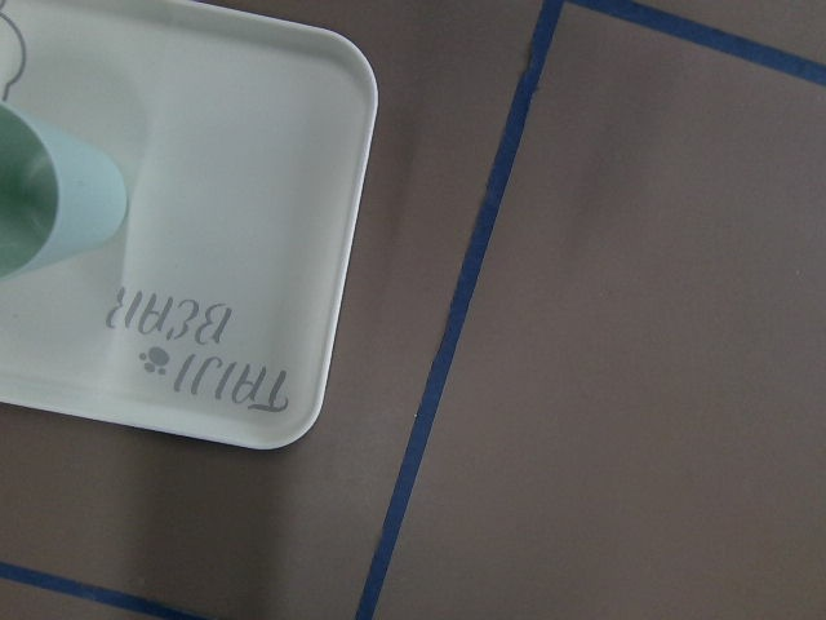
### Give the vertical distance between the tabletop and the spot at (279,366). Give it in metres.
0.000

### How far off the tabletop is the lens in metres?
0.324

